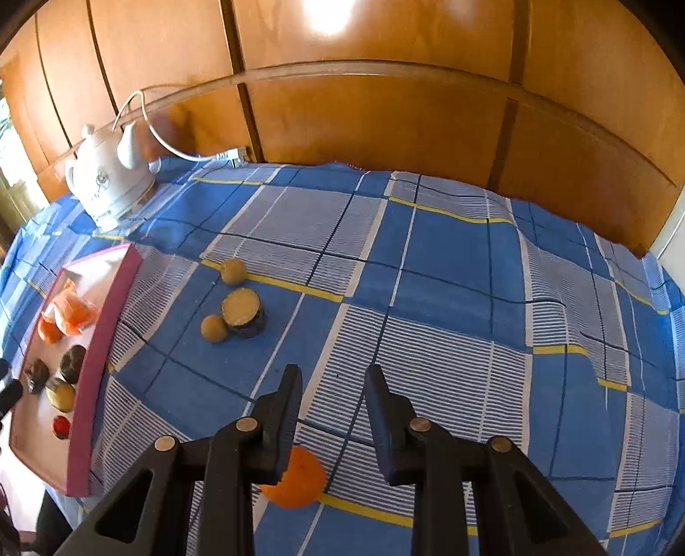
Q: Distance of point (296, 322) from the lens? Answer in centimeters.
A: 22.5 centimeters
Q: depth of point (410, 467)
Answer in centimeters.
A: 6.1 centimeters
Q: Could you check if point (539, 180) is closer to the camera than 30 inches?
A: Yep
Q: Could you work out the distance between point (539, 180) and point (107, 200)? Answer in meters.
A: 0.677 meters
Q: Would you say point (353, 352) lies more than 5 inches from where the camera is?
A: Yep
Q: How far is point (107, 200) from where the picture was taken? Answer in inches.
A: 12.6 inches
